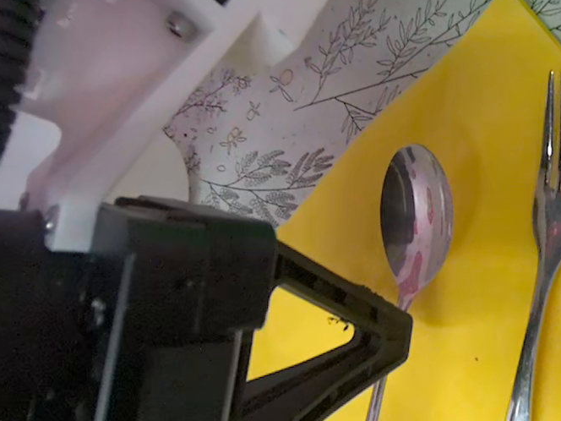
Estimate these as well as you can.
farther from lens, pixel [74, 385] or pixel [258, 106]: pixel [258, 106]
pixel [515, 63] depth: 19.5 centimetres
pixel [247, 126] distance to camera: 30.9 centimetres
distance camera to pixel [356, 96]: 25.7 centimetres
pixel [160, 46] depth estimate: 15.2 centimetres
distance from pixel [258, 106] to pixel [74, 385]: 19.6 centimetres
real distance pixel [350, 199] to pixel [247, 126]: 8.5 centimetres
